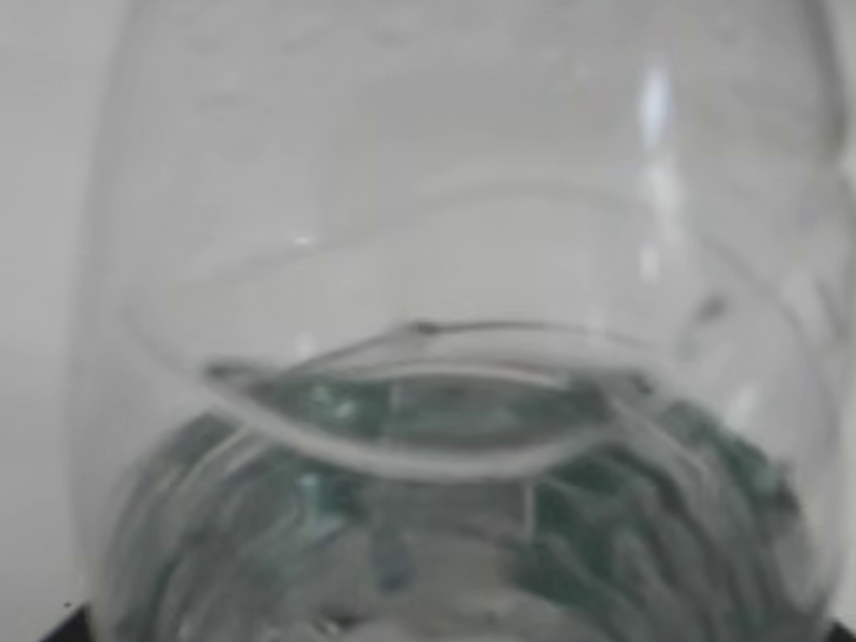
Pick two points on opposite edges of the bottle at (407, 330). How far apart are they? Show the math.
True size ≈ 21.7 cm
Edge pixels: (76, 330), (853, 330)
Apparent size = 853 − 76 = 777 px
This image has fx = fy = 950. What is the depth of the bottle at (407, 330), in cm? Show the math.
Depth = focal length × true size / apparent size = 950 × 21.7 / 777 = 26.5 cm
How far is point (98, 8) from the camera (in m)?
0.513
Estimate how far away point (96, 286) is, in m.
0.284
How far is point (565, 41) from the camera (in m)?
0.424
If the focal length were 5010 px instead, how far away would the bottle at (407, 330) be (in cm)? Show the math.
Depth = focal length × true size / apparent size = 5010 × 21.7 / 777 = 139.9 cm
